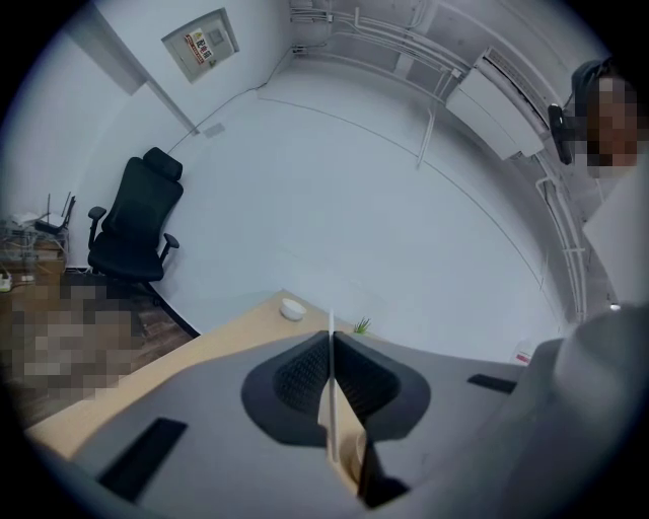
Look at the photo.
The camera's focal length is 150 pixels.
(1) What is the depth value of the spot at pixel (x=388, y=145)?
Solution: It's about 103.5 centimeters away.
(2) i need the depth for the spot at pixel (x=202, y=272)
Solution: Around 91.6 centimeters.
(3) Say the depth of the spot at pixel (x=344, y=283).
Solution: Somewhere near 94.8 centimeters.
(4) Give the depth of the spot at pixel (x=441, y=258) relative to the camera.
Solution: That's 99.0 centimeters.
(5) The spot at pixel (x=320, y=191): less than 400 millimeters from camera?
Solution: No.
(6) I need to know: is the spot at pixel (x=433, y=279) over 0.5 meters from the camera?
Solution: Yes.
